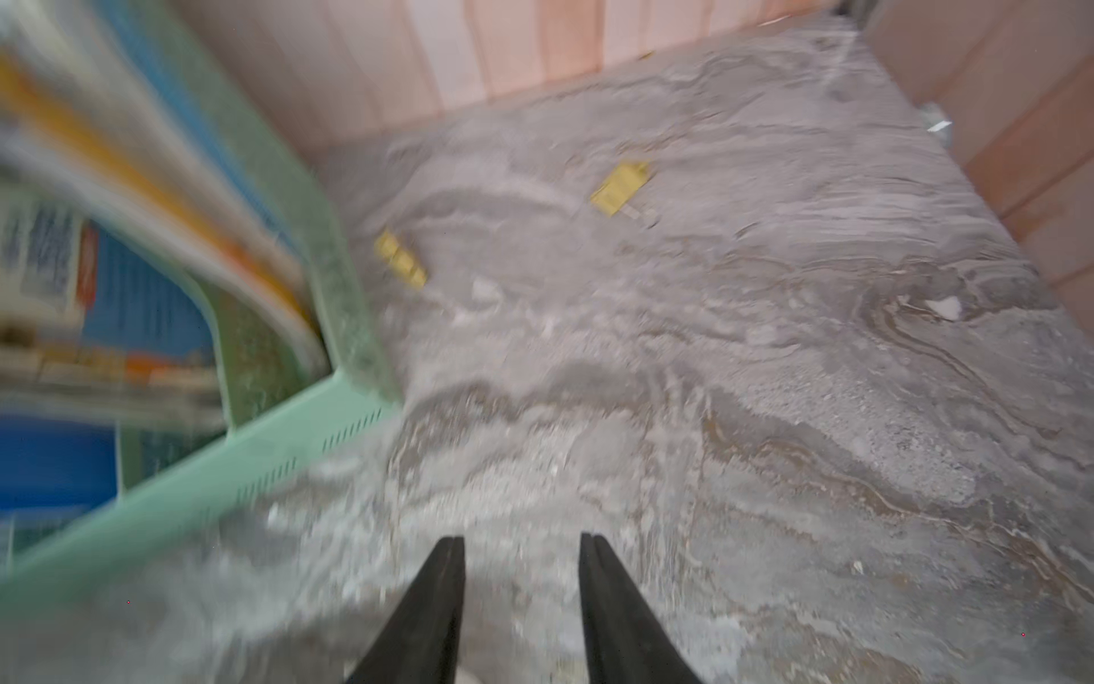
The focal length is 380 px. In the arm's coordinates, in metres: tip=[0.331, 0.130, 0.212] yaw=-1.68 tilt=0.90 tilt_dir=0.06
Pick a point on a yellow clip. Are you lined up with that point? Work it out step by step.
Yellow clip: at (628, 176)
Going straight down, the gripper lands at: (582, 533)
Error right in the image: about 0.056 m
Error up in the image: about 0.263 m
Image right, in the arm's axes = (cos(yaw), sin(yaw)) = (cos(-1.68), sin(-1.68)) = (-0.109, -0.994)
Image up, in the arm's axes = (-sin(yaw), cos(yaw)) = (0.994, -0.109)
Move = error right * image right + error up * image up = 0.056 * (-0.109, -0.994) + 0.263 * (0.994, -0.109) = (0.255, -0.084) m
New position = tip + move = (0.331, 0.130) + (0.255, -0.084) = (0.586, 0.046) m
Distance to move = sqrt(0.255^2 + (-0.084)^2) = 0.268 m
Lined up (within 0.02 m)? 0.268 >= 0.02, so no
